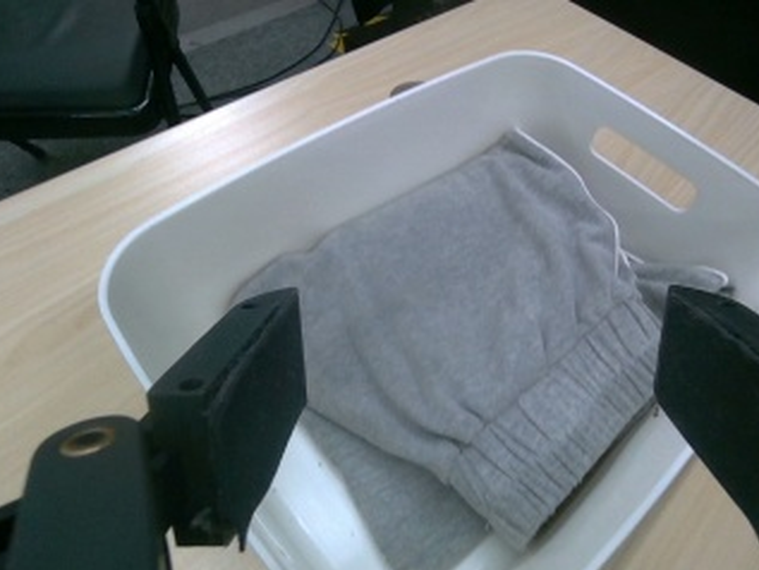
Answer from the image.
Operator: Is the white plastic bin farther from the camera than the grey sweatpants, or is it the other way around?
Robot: The grey sweatpants, it's more distant.
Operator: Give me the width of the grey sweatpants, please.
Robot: 17.5 centimetres wide.
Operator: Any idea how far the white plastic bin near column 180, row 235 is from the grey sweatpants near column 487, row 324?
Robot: They're about 14.8 centimetres apart.
